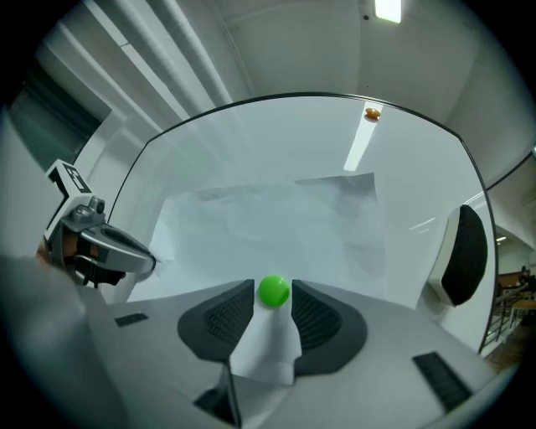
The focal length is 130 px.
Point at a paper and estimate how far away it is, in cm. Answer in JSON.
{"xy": [315, 230], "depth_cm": 12.6}
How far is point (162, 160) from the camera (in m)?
0.278
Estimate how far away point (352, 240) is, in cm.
11.3
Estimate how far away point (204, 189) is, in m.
0.184
